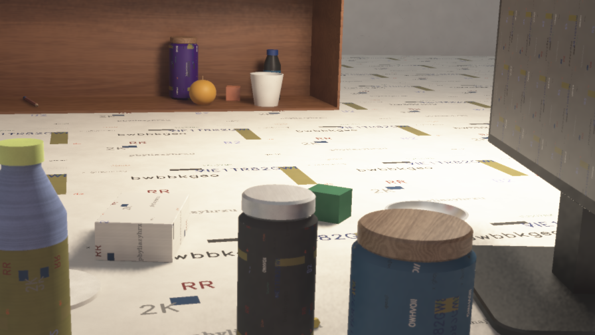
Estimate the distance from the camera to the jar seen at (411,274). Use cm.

The camera is 49.5 cm from the jar seen at (411,274).

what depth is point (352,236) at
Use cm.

I'd say 87.9 cm.

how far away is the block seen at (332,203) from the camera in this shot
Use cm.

It's roughly 92.1 cm from the lens.

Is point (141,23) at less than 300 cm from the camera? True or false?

true

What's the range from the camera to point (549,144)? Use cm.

Depth: 73.8 cm.

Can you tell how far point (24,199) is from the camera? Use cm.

I'd say 50.4 cm.

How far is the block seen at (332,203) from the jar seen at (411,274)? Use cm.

They're about 42.9 cm apart.

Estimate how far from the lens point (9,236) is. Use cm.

50.0 cm or so.

